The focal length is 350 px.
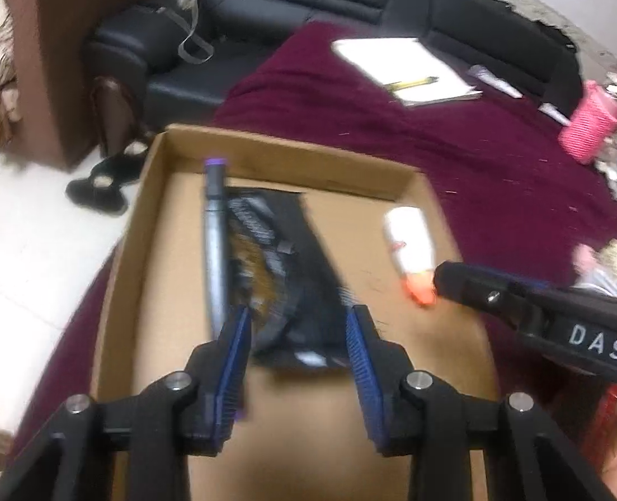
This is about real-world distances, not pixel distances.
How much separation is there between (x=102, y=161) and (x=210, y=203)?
1.233 metres

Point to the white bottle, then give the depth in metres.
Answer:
(409, 242), 0.235 metres

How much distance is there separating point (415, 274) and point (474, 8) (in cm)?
142.0

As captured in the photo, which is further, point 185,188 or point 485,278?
point 185,188

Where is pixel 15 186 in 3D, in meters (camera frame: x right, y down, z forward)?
(-1.223, -0.240, 1.032)

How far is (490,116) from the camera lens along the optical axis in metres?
0.459

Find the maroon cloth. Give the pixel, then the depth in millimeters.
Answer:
(495, 160), 385 millimeters

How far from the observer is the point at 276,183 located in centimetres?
26.3

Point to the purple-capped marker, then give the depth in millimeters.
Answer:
(215, 239), 175 millimeters

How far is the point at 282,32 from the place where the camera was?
1.128 metres

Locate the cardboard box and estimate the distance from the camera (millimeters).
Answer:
(132,251), 171 millimeters

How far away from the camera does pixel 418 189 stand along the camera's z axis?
267 mm

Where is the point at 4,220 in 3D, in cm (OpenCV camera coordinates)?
(-118.2, -9.0, 94.6)

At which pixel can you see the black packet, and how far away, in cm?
(283, 272), 16.9 cm

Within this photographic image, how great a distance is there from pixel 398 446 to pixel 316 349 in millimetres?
90

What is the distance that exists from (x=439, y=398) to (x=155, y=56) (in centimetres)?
118.1

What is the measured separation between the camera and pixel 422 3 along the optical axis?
1.045m

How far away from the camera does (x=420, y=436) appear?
0.065m

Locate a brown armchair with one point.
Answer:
[76,15]

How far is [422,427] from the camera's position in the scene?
67 millimetres

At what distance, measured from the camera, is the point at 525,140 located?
1.473ft

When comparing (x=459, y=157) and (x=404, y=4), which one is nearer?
(x=459, y=157)

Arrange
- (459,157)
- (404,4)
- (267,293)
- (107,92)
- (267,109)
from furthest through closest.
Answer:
(404,4) → (107,92) → (459,157) → (267,109) → (267,293)
